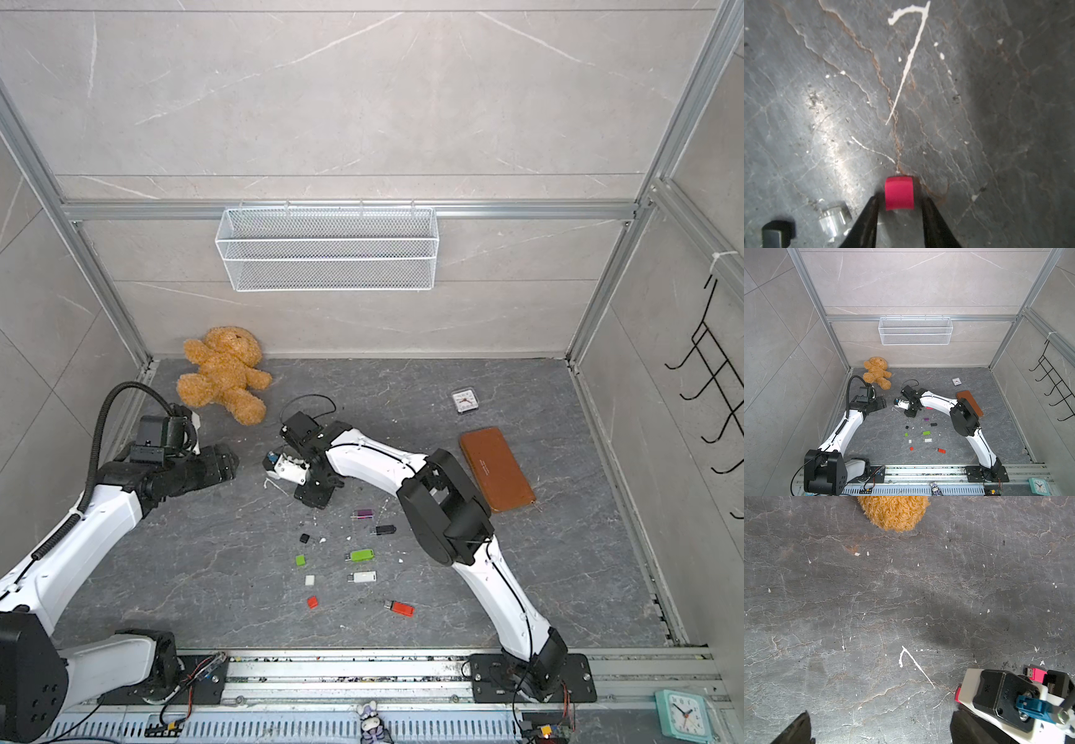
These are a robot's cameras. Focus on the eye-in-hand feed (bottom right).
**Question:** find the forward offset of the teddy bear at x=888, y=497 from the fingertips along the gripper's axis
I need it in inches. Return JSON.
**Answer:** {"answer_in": 5.8}

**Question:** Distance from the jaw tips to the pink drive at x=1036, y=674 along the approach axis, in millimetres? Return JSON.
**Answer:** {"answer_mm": 160}

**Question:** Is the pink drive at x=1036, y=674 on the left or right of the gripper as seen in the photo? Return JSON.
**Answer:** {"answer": "right"}

